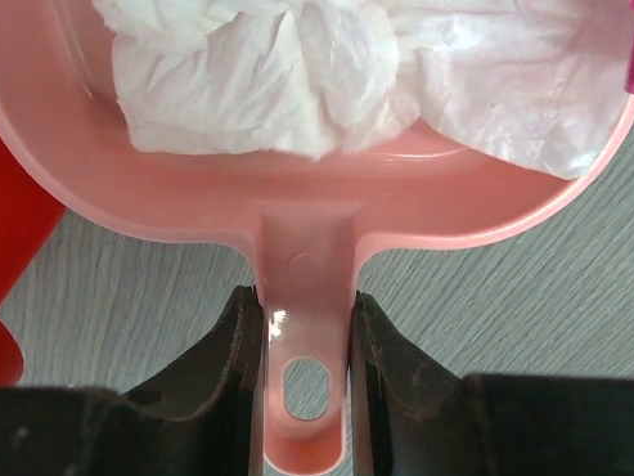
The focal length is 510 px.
Tell me if the spot at pixel 551,155 is nearer to the camera than 0.046 m. True or false?
False.

Depth estimate for the spot at pixel 199,95, please. Measure in metres. Answer in a sentence.
The spot at pixel 199,95 lies at roughly 0.121 m from the camera.

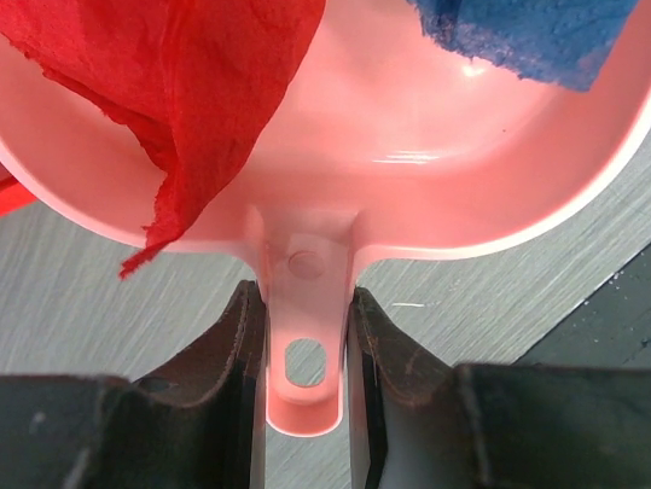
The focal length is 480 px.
Tell me if the spot at pixel 618,144 is nearer to the camera than 0.21 m. True or false?
True.

Depth estimate for the spot at pixel 312,467, please. Measure in metres. Answer in a sentence.
The spot at pixel 312,467 lies at roughly 0.468 m from the camera.

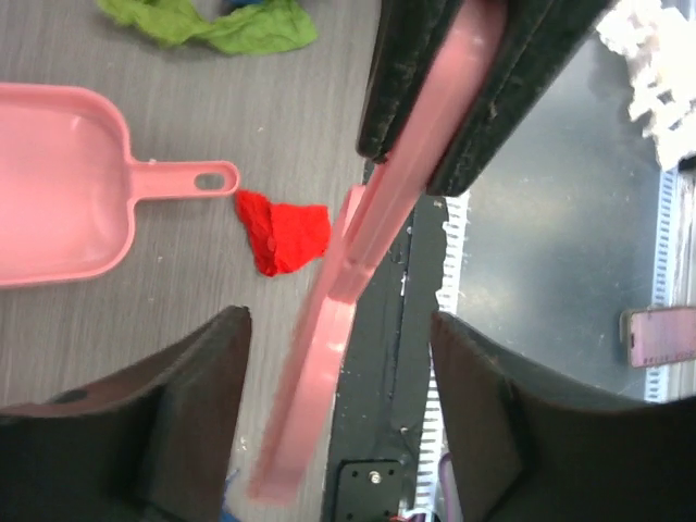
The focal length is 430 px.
Tell me if the pink brush handle near 370,234 is nearer to the camera than 0.05 m. True or false?
False.

Depth estimate for the spot at pixel 308,251, please. Measure in metres. Answer in a sentence.
The spot at pixel 308,251 lies at roughly 0.385 m from the camera.

